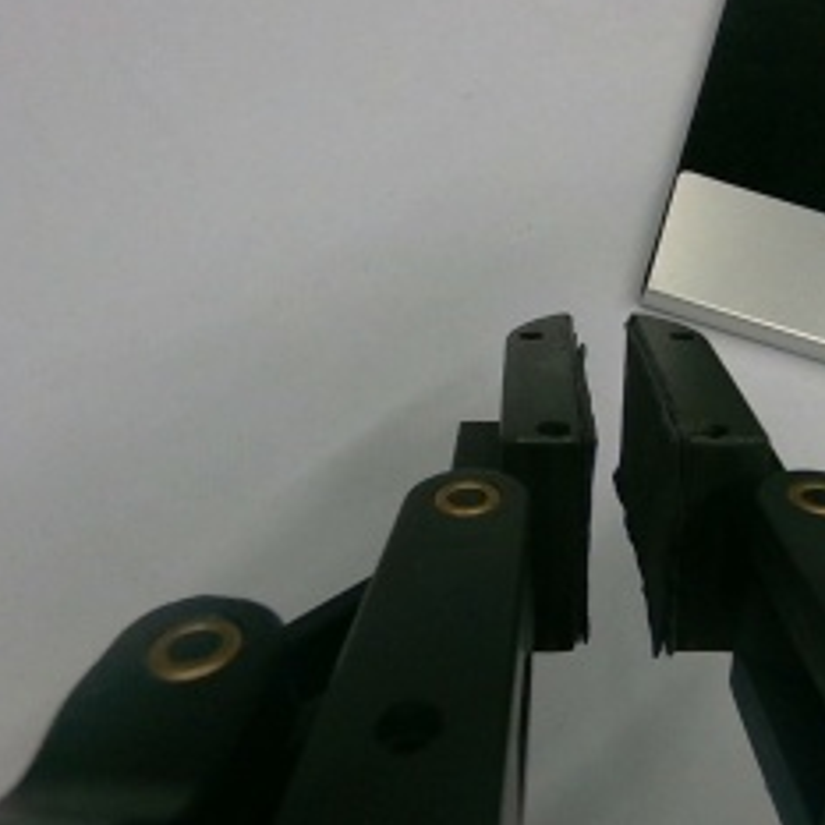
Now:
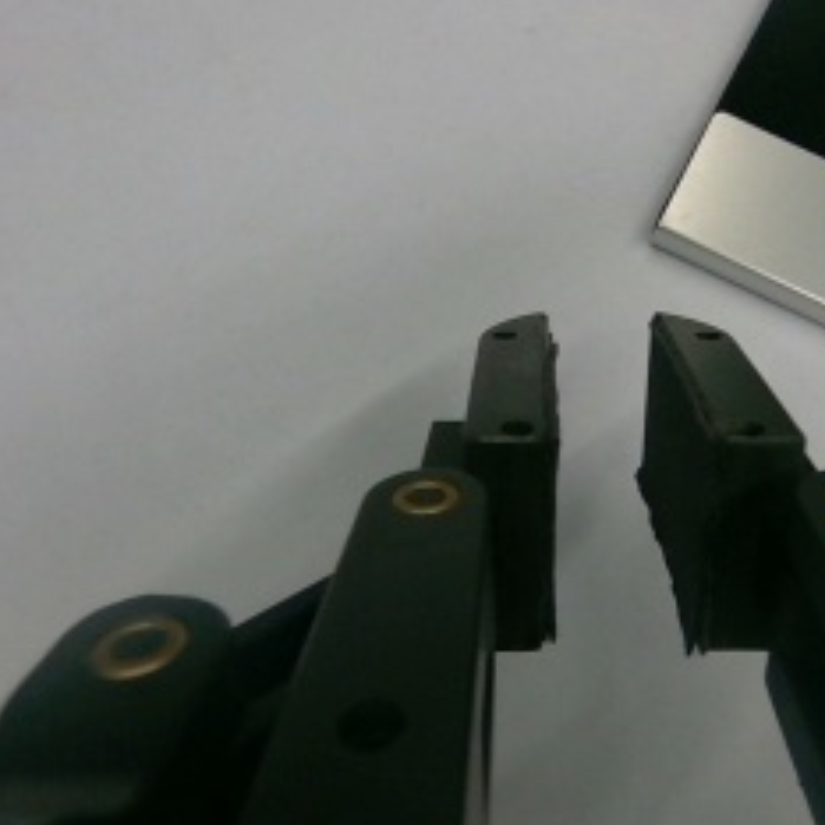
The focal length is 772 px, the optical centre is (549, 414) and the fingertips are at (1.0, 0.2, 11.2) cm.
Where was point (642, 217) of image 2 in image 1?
[624, 276]
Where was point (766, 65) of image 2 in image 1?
[718, 124]
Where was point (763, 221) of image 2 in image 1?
[741, 269]
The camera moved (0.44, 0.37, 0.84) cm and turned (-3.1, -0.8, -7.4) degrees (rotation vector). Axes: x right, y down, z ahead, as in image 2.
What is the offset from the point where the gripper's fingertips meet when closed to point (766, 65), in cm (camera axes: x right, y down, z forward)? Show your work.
Match in image 1: (718, 124)
Lens distortion: small
Corrected for the turn = (718, 124) rotated by (3.1, 0.8, 7.4) degrees = (773, 100)
Parallax in y = 100 - 65 = 35 px
Pixels from centre = 100 - 414 = -314 px
Depth = (focal length × move down - pixels from centre × move ahead) / parallax = (772 × 0.37 - (-314) × 0.84) / 35 = (285.64 - (-263.76)) / 35 = 549.4 / 35 = 15.7 cm
Right of the camera = (x - centre x) × depth / focal length = (766 - 549) × 15.7 / 772 = 4.4 cm
Down from the camera = (y - centre y) × depth / focal length = (65 - 414) × 15.7 / 772 = -7.1 cm
From the fingertips = (right, down, depth) - fingertips = (4.4, -7.1, 15.7) - (1.0, 0.2, 11.2) = (3.4, -7.3, 4.5) cm
Between the fingers? no
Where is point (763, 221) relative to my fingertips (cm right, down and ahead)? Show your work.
Match in image 1: (741, 269)
Lens distortion: small
Corrected for the turn = (741, 269) rotated by (3.1, 0.8, 7.4) degrees = (775, 252)
Parallax in y = 252 - 221 = 31 px
Pixels from centre = 252 - 414 = -162 px
Depth = (focal length × move down - pixels from centre × move ahead) / parallax = (772 × 0.37 - (-162) × 0.84) / 31 = (285.64 - (-136.08)) / 31 = 421.72 / 31 = 13.6 cm
Right of the camera = (x - centre x) × depth / focal length = (763 - 549) × 13.6 / 772 = 3.8 cm
Down from the camera = (y - centre y) × depth / focal length = (221 - 414) × 13.6 / 772 = -3.4 cm
From the fingertips = (right, down, depth) - fingertips = (3.8, -3.4, 13.6) - (1.0, 0.2, 11.2) = (2.8, -3.6, 2.4) cm
Between the fingers? no
